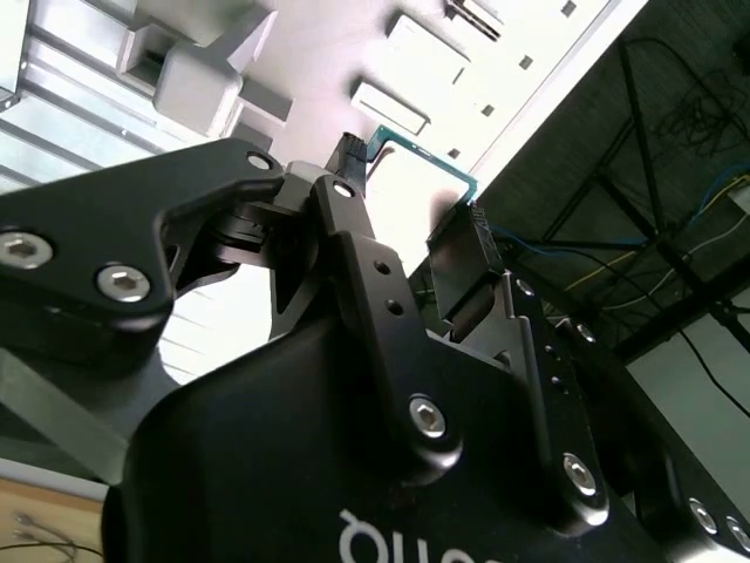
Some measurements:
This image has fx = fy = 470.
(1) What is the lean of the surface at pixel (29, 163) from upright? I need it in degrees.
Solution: 90
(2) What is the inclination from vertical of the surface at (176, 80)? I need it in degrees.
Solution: 89
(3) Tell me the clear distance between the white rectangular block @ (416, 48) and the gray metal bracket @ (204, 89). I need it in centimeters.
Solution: 7
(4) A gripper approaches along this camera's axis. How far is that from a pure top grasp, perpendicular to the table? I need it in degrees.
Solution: 39
